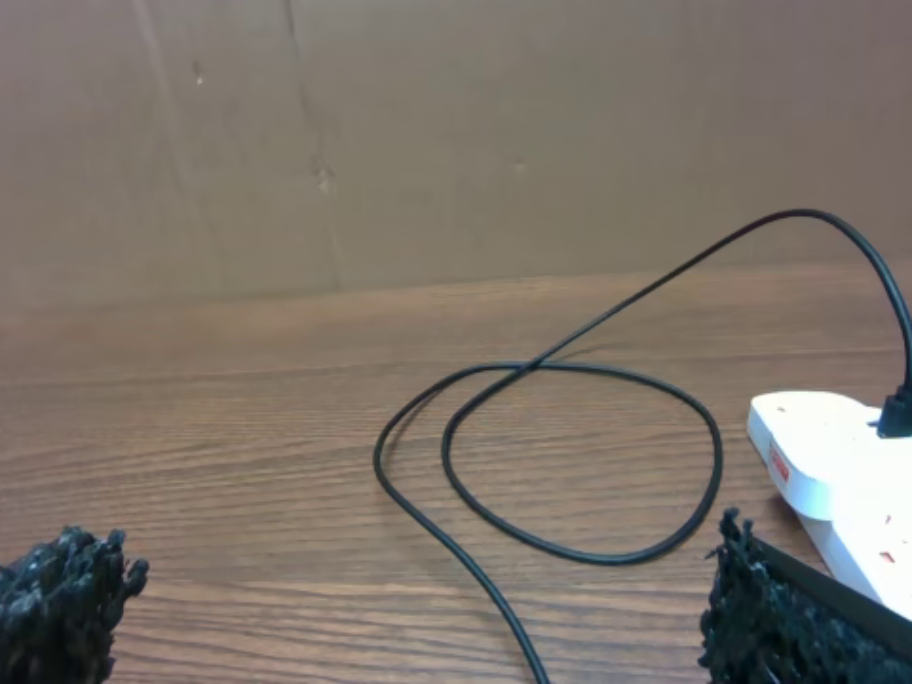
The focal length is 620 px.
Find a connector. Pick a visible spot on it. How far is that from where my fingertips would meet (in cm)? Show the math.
Where the fingertips would meet: at (420, 565), depth: about 9.5 cm
Connector: at (903, 405), depth: about 27.0 cm
Ahead = object depth - fingertip depth = 27.0 - 9.5 = 17.5 cm
Right of the fingertips: about 21.3 cm
Down from the fingertips: about -0.5 cm
Straight-line distance = sqrt(ahead^2 + right^2 + down^2) = sqrt(17.5^2 + 21.3^2 + (-0.5)^2) = 27.6 cm
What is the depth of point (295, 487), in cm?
38.7
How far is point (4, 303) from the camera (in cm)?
71.7
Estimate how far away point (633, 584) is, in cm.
29.5
